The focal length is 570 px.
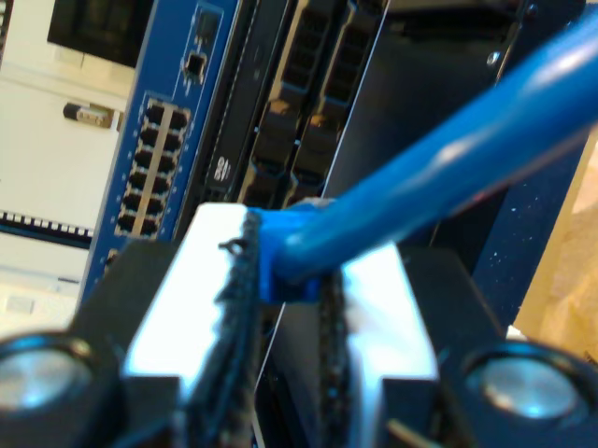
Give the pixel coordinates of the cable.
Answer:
[439, 163]

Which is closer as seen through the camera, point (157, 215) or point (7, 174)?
point (157, 215)

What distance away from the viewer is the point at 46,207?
8.564 ft

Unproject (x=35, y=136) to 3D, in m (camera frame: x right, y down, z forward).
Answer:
(-1.264, -0.399, 2.679)

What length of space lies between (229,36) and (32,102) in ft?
8.83

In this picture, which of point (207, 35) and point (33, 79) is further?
point (33, 79)

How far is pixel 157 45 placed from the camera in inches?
13.15

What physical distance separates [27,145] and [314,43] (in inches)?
104.88

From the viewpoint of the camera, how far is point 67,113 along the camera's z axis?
2.74 meters

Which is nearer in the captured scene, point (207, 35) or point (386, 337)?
point (386, 337)

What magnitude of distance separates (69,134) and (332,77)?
2676mm

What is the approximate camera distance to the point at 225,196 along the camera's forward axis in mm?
362

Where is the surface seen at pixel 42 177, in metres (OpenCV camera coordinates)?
(-1.212, -0.204, 2.642)

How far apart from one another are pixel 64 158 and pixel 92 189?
196mm

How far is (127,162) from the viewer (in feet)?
1.15

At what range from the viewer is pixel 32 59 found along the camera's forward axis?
8.572ft

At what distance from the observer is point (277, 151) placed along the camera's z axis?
0.36 metres

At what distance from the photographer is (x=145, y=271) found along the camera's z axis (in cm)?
8.4

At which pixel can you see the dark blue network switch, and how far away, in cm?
(164, 158), 35.5 cm
